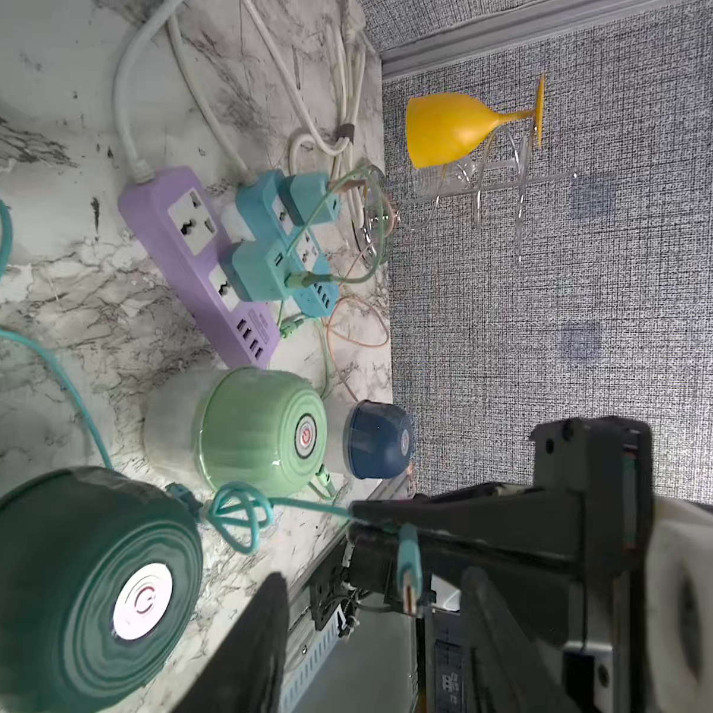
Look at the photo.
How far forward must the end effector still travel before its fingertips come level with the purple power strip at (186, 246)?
220 mm
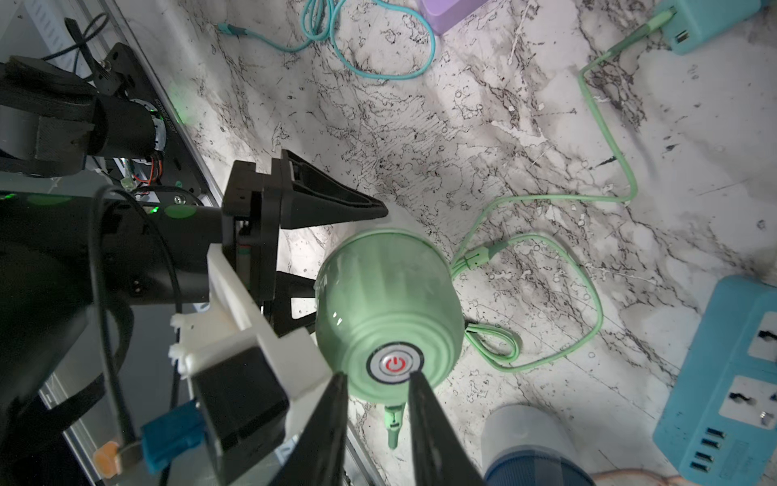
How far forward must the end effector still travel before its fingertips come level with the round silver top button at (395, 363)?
32 mm
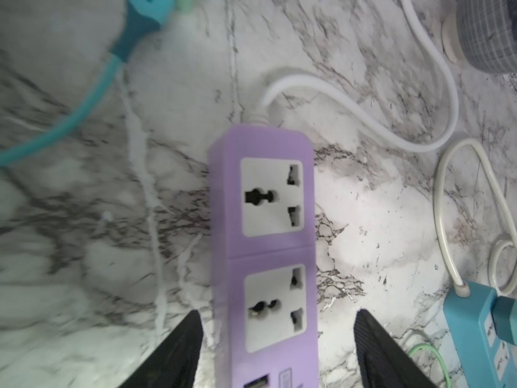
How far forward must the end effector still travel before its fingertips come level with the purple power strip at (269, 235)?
15 mm
